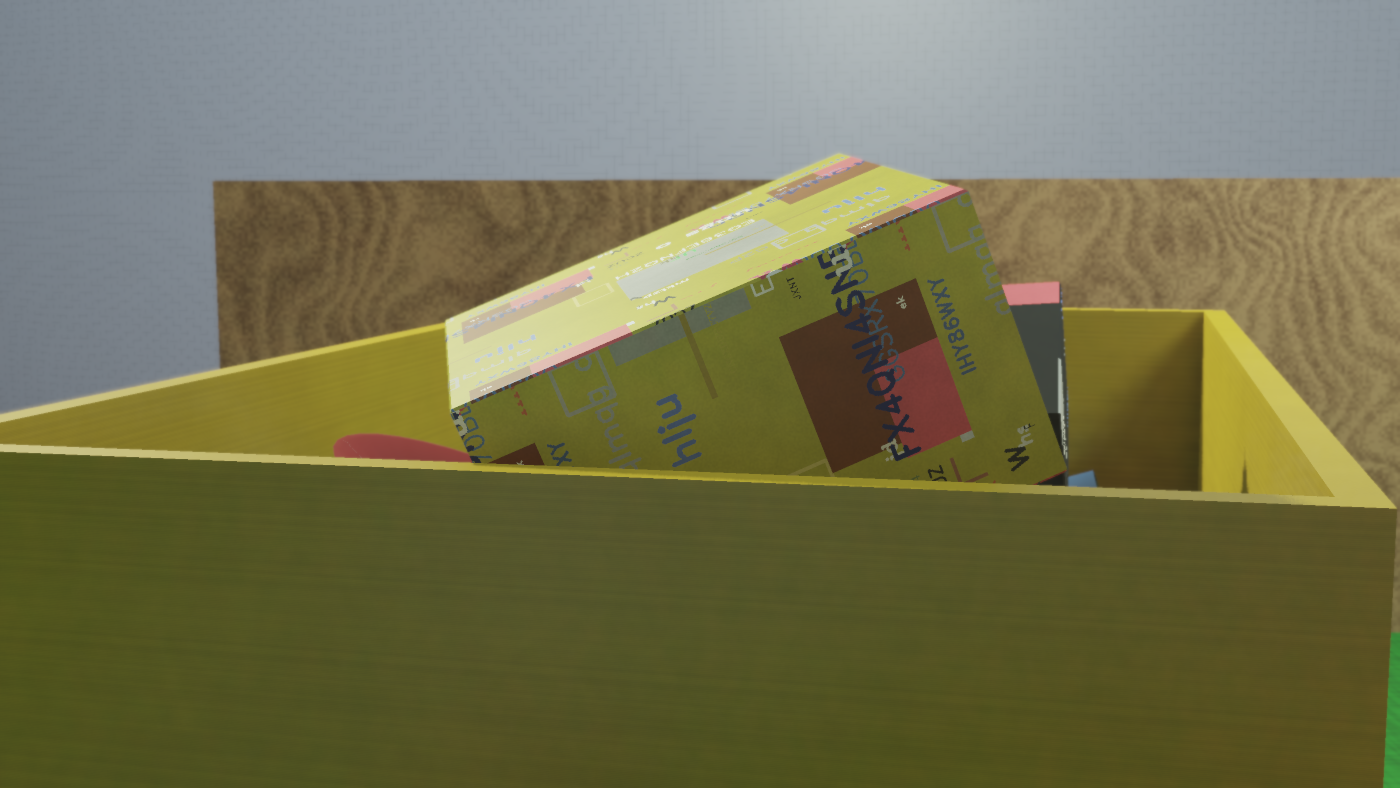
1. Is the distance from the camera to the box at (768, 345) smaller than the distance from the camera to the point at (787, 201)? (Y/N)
Y.
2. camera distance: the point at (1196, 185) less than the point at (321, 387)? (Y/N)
N.
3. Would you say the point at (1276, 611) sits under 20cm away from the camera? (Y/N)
N.
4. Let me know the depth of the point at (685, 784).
41.4cm.
